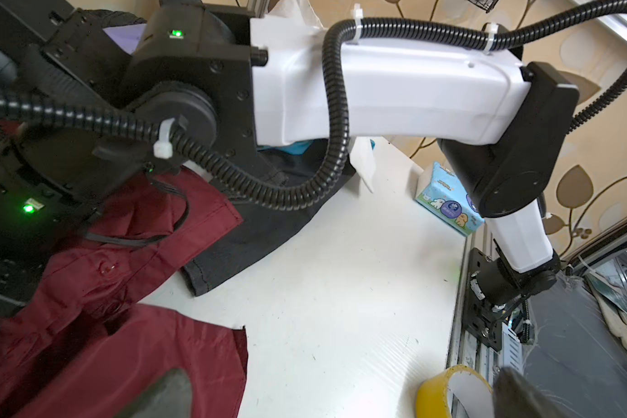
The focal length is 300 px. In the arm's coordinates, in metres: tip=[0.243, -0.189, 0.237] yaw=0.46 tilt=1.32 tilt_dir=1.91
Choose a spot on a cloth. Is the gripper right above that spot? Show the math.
Cloth: at (76, 309)
Going straight down, the gripper lands: below the picture
Gap right in the picture ~ -0.126 m
Gap up in the picture ~ 0.076 m
Picture right, in the arm's axes = (cos(yaw), sin(yaw)) = (cos(0.46), sin(0.46)) = (0.896, 0.444)
Picture up, in the arm's axes = (-sin(yaw), cos(yaw)) = (-0.444, 0.896)
Move = gap right * picture right + gap up * picture up = -0.126 * (0.896, 0.444) + 0.076 * (-0.444, 0.896) = (-0.147, 0.012) m
Goal = tip + move = (0.243, -0.189) + (-0.147, 0.012) = (0.096, -0.177) m
Length of the move = sqrt((-0.147)**2 + 0.012**2) = 0.147 m
Lined up (within 0.02 m)? 0.147 >= 0.02, so no
